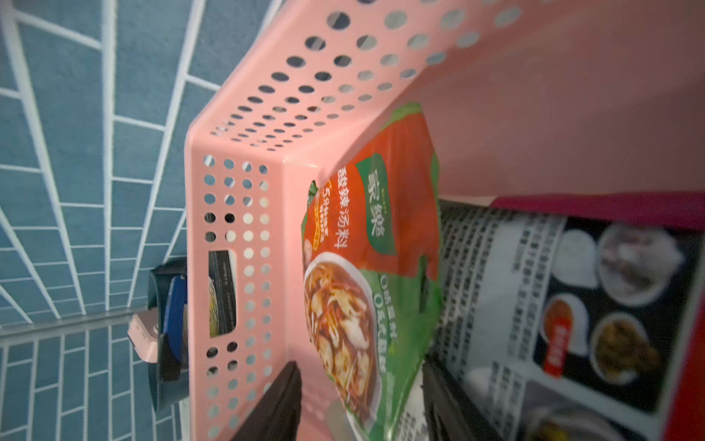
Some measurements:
<question>In the wrist view, how should the gripper be shifted to sit in line with the pink basket @ (236, 160) (cm)? Digits only. Positive means left and up.</question>
<answer>(11.1, 3.9)</answer>
<question>In the wrist view, how should the gripper be shifted to sit in line with the red-and-green condiment packet @ (366, 267) (cm)? Digits only. Use signs: + is left and up.</question>
<answer>(-0.4, 2.3)</answer>
<question>How far forward along the tool axis does the red-and-green condiment packet @ (366, 267) sit relative to the gripper's fingertips (cm)? Digits only.</question>
<answer>3.1</answer>
<question>What's the distance to the pink basket @ (236, 160) from the camera position (cm)? Digits only.</question>
<answer>22.5</answer>
